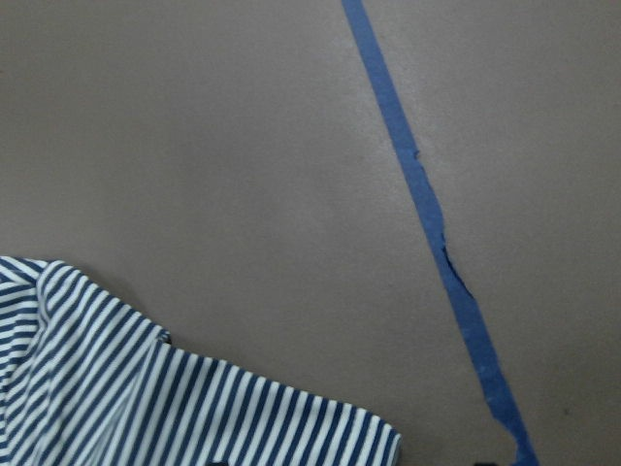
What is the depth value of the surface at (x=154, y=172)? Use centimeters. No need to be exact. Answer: 24 centimeters
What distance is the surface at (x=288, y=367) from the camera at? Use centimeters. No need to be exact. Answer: 19 centimeters
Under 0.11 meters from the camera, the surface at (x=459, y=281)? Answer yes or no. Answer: no
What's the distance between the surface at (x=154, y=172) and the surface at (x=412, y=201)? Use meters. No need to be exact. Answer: 0.13 meters
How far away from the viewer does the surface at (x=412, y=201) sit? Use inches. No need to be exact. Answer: 8 inches
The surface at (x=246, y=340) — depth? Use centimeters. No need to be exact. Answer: 20 centimeters
